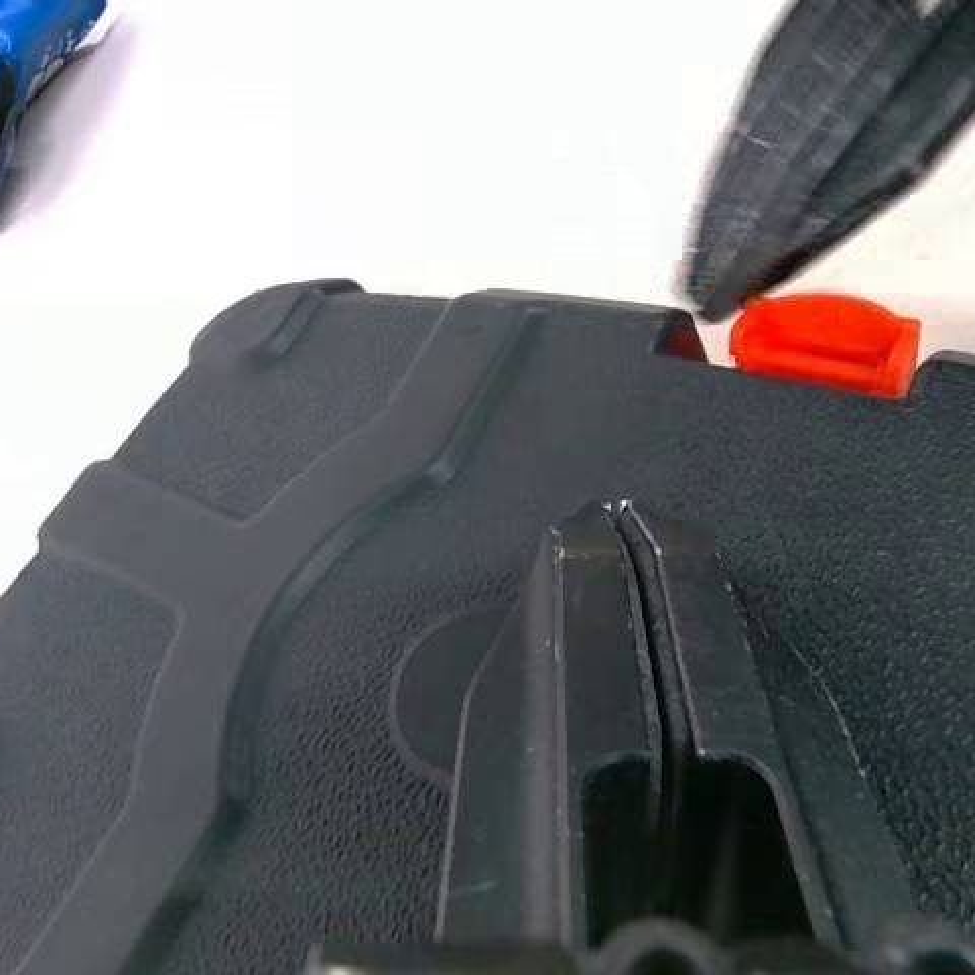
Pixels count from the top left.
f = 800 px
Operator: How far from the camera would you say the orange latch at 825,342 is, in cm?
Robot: approximately 11.6 cm
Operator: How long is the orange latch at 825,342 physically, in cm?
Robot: approximately 2.6 cm
